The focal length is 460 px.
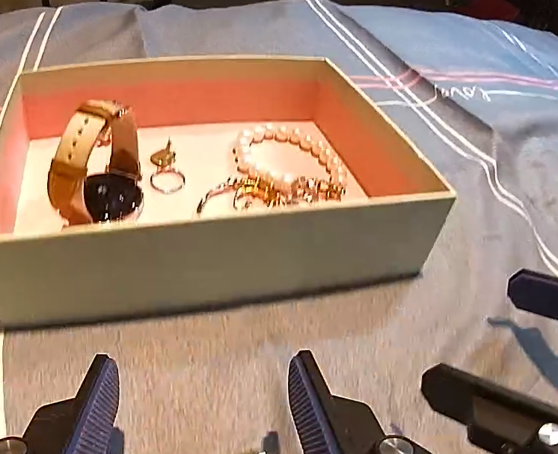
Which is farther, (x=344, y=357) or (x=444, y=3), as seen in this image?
(x=444, y=3)

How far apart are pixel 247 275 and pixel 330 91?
0.527ft

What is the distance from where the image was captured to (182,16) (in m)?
0.429

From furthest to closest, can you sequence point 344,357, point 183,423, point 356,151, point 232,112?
point 232,112 > point 356,151 > point 344,357 > point 183,423

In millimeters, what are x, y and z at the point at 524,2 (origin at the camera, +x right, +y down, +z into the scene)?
(1176, -1024, 1728)

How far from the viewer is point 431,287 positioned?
21.6 centimetres

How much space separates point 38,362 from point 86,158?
0.277 feet

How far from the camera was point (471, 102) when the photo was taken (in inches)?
14.55

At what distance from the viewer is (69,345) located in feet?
0.524

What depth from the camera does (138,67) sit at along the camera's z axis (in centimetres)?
25.4

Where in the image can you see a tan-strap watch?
[95, 168]

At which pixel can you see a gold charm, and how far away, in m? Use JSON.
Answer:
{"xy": [166, 179], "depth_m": 0.249}

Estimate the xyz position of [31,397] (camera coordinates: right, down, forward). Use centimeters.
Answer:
(-8.7, 6.1, 13.9)

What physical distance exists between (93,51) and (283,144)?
0.191 m

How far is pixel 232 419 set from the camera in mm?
151

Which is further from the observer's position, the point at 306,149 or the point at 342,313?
the point at 306,149

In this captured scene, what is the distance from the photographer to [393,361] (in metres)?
0.181

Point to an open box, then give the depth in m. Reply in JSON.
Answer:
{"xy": [207, 258], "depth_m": 0.168}

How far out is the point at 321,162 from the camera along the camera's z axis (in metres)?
0.282

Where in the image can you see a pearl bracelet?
(289, 156)

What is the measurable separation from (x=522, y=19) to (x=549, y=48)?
1484 millimetres
